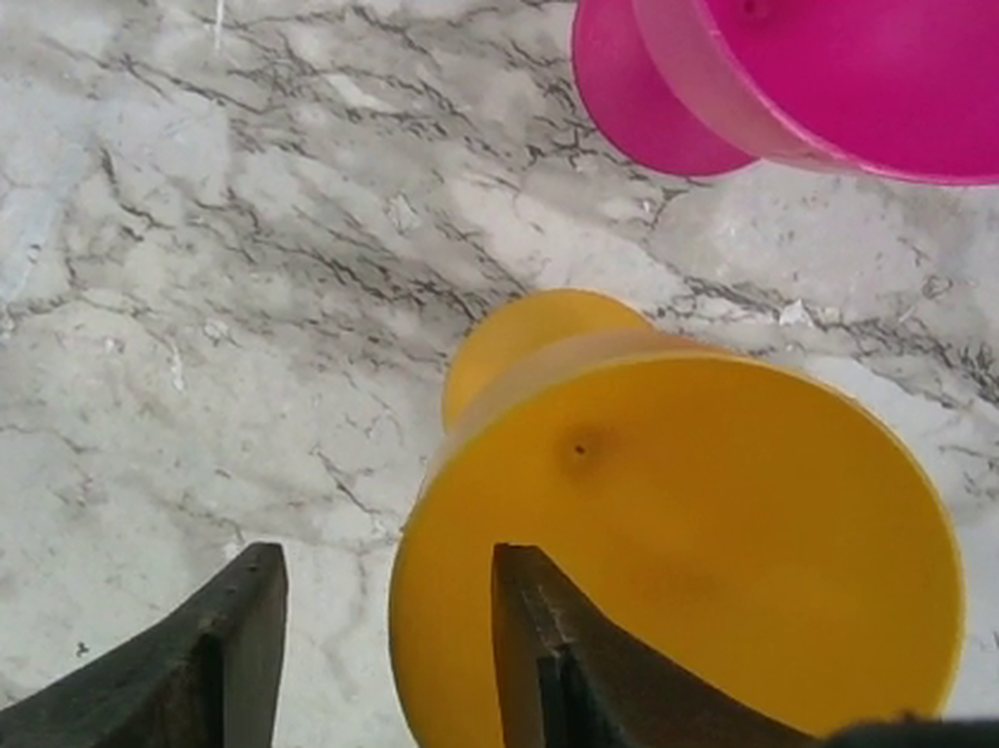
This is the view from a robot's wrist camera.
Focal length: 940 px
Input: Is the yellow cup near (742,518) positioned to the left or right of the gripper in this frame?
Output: Should be right.
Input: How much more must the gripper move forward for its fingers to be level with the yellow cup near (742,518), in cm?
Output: 1.1 centimetres in the pointing direction.
